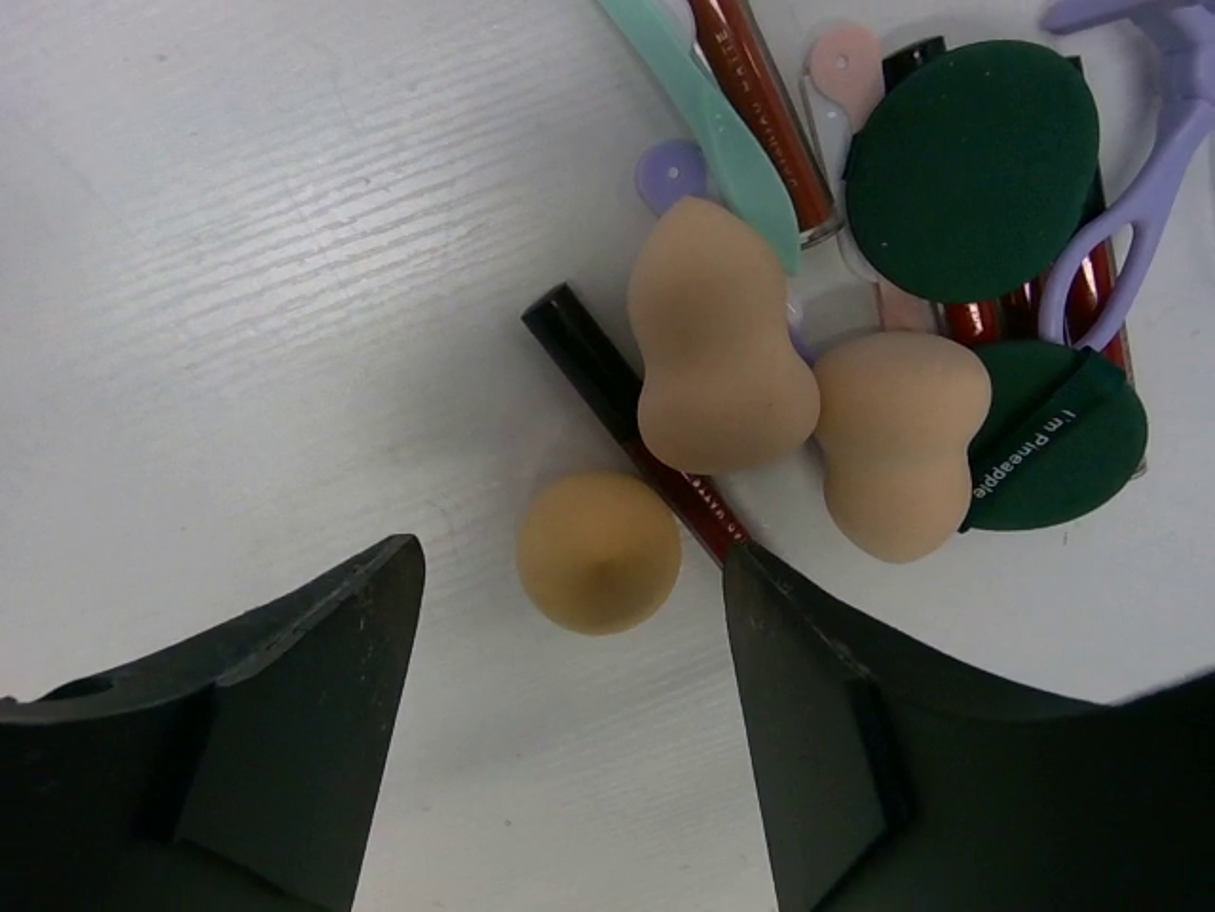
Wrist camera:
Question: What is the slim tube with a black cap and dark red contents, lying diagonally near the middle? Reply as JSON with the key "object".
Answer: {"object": "lip gloss tube"}

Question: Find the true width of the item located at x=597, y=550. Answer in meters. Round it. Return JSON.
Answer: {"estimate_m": 0.04}

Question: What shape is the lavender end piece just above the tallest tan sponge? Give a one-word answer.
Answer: Round

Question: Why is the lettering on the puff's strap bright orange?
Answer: It isn't orange; the lettering is white.

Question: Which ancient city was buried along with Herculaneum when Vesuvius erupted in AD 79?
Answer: Pompeii was buried in that eruption.

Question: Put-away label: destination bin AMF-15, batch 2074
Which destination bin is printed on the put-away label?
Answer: The destination bin is AMF-15.

